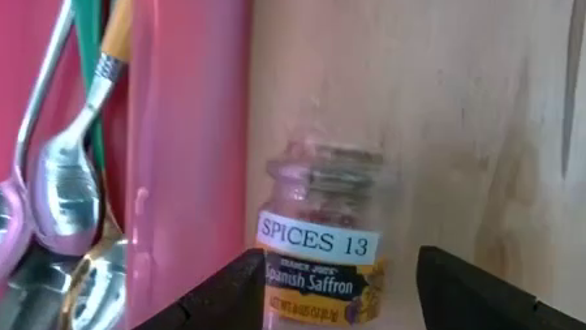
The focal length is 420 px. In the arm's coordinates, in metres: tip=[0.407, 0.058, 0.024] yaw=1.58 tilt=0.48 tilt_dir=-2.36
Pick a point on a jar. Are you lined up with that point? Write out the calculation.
Jar: pixel (320, 266)
Spot straight below the gripper: (342, 264)
Gap right in the picture ≈ -0.005 m
Gap up in the picture ≈ -0.001 m
Picture right, in the arm's axes = (cos(yaw), sin(yaw)) = (cos(1.58), sin(1.58)) = (-0.009, 1.000)
Picture up, in the arm's axes = (-sin(yaw), cos(yaw)) = (-1.000, -0.009)
Move = gap right × picture right + gap up × picture up = -0.005 × (-0.009, 1.000) + (-0.001) × (-1.000, -0.009) = (0.001, -0.005) m
Goal = tip + move = (0.407, 0.058) + (0.001, -0.005) = (0.408, 0.053) m
Length of the move = √(0.001² + (-0.005)²) = 0.005 m
Lined up (within 0.02 m)? 0.005 < 0.02, so yes
